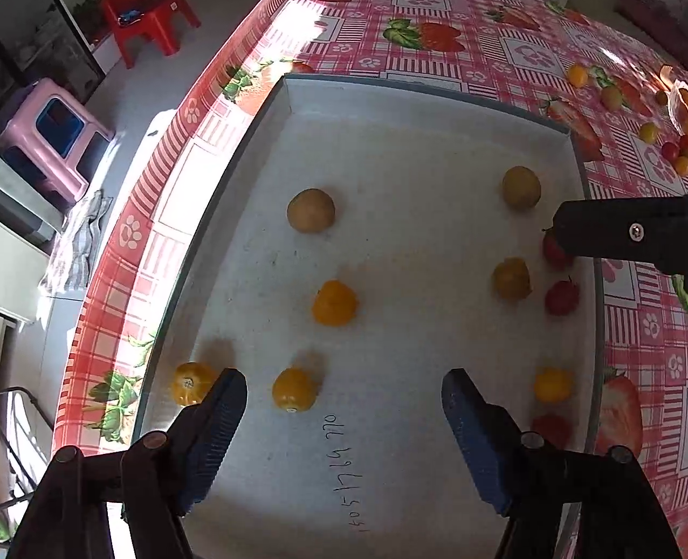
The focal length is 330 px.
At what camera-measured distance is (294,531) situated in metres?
0.127

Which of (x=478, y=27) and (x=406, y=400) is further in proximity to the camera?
(x=478, y=27)

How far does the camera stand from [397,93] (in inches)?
7.72

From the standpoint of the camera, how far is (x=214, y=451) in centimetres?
7.8

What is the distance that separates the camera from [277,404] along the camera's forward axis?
0.457 ft

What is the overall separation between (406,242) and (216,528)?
0.188m

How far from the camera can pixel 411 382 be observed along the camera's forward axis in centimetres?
15.2

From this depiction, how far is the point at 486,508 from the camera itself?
126 millimetres

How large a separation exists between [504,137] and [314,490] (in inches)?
9.70

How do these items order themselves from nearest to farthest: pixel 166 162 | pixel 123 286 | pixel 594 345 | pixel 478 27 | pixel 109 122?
pixel 594 345 → pixel 123 286 → pixel 166 162 → pixel 478 27 → pixel 109 122

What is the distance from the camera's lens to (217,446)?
79 millimetres

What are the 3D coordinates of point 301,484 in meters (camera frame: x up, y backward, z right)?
(-0.098, -0.136, -0.020)

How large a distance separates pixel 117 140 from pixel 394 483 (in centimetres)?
150.8

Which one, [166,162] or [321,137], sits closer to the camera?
[166,162]

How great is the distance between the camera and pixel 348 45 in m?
0.269

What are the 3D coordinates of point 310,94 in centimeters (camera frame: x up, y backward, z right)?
(13.2, -21.0, -2.4)

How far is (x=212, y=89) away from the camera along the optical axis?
0.200 metres

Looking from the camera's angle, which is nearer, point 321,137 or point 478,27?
point 321,137

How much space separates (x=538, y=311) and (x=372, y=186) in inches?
4.78

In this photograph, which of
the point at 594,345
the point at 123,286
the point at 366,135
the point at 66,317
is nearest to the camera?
the point at 594,345

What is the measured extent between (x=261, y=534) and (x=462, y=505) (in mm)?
101

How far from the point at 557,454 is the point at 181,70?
1.767 meters

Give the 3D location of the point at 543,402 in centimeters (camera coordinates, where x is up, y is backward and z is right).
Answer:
(-6.4, -14.2, 10.4)
